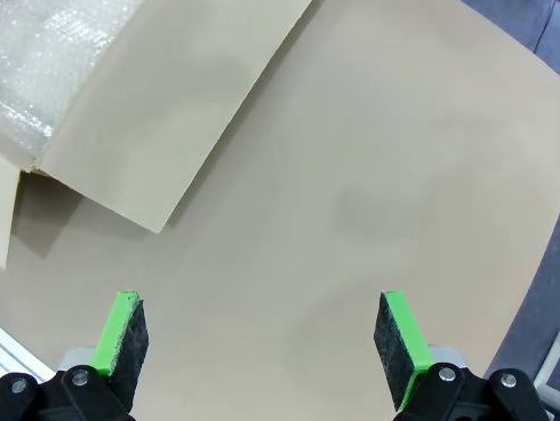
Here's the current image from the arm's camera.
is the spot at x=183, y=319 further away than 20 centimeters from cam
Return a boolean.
true
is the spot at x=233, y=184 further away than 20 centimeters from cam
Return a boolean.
true
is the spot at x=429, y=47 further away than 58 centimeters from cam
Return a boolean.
false
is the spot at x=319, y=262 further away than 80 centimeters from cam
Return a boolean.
false
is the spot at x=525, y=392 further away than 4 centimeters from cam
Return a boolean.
true
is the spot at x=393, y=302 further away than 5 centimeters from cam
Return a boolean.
true
